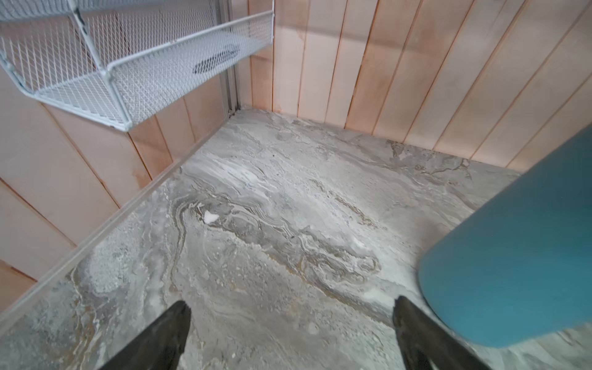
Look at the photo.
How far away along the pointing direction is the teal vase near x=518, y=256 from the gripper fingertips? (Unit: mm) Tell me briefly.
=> Roughly 53 mm.
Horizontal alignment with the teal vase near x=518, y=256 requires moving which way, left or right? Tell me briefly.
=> Right, I think.
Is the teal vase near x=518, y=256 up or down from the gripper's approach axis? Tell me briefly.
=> Go down.
